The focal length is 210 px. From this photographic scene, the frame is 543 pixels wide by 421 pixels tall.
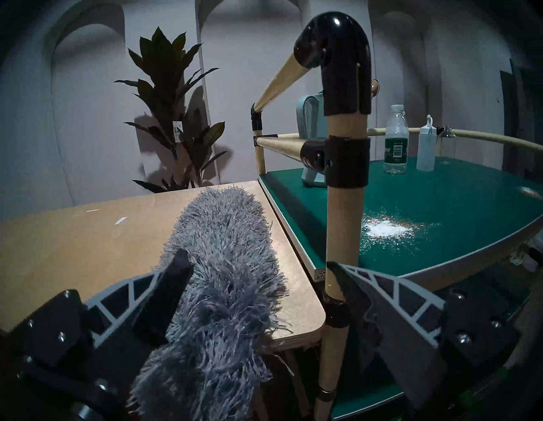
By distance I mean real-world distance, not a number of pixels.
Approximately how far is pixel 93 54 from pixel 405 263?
2.145 m

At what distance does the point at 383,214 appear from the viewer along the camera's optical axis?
1.014ft

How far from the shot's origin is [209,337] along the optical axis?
11.8cm

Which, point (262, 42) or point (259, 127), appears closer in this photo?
point (259, 127)

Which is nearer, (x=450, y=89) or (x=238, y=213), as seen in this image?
(x=238, y=213)

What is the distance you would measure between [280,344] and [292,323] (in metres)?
0.020

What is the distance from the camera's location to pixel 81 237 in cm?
38.7

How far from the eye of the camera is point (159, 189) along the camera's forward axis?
123.5 cm

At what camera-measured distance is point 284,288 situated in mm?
218

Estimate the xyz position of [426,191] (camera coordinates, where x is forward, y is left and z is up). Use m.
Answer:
(0.396, -0.335, 0.037)

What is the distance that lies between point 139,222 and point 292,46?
1.695m

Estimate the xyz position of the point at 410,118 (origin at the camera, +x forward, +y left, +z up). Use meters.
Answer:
(1.796, -1.382, 0.870)

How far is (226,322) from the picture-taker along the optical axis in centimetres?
13.3

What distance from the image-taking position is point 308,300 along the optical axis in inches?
7.84

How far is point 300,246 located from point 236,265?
100 mm

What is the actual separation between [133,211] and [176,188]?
78.3cm

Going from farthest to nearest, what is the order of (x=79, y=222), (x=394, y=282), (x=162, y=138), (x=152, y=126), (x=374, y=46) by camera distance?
(x=374, y=46) > (x=152, y=126) > (x=162, y=138) > (x=79, y=222) > (x=394, y=282)

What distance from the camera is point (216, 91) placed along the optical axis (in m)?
1.476

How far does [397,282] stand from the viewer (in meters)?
0.076

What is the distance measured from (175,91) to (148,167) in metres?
0.563

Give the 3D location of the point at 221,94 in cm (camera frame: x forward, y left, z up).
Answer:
(149.0, 34.6, 86.0)

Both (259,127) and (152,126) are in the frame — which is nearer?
(259,127)

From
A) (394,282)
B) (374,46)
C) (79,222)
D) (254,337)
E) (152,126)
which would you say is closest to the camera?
(394,282)
